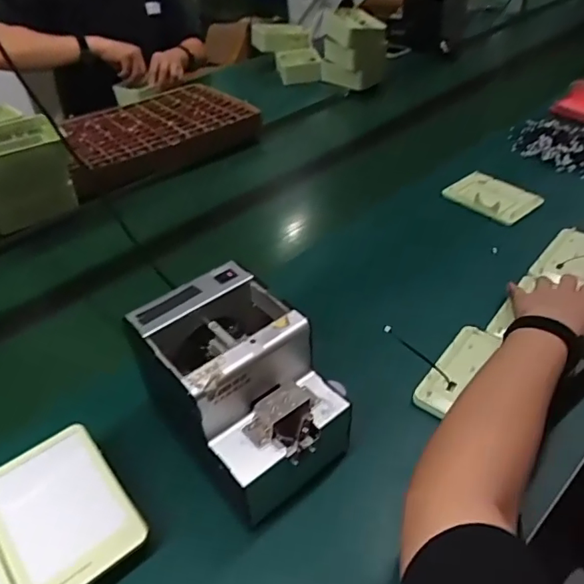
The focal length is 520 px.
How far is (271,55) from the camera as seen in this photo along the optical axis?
1.426 metres

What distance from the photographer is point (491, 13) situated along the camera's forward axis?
62.87 inches

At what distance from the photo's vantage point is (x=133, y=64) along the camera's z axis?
1251 mm

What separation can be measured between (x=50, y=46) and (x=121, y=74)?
0.545 ft

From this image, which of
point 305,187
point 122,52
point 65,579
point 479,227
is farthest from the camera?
point 122,52

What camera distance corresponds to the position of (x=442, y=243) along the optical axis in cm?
86.6

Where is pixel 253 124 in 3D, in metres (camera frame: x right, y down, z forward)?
(-0.078, -0.336, 1.033)

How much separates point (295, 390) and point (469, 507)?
0.182 m

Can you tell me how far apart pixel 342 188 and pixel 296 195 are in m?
0.107

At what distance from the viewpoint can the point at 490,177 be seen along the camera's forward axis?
2.933ft

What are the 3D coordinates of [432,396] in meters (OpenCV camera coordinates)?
(0.149, 0.112, 0.551)

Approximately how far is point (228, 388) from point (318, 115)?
886 mm

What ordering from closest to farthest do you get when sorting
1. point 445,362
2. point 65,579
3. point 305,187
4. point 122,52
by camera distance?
point 65,579, point 445,362, point 305,187, point 122,52

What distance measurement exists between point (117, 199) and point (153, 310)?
579 mm

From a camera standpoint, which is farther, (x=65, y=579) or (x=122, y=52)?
(x=122, y=52)

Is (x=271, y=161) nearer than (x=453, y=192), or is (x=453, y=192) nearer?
(x=453, y=192)

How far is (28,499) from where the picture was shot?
1.944ft

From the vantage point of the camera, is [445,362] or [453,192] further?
[453,192]

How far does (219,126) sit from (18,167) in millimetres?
399

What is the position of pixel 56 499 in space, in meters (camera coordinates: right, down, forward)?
(-0.276, 0.244, 0.607)

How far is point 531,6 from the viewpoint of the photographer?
5.716 feet

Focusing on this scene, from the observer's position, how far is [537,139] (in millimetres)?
969

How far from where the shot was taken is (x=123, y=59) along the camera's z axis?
1.234 m
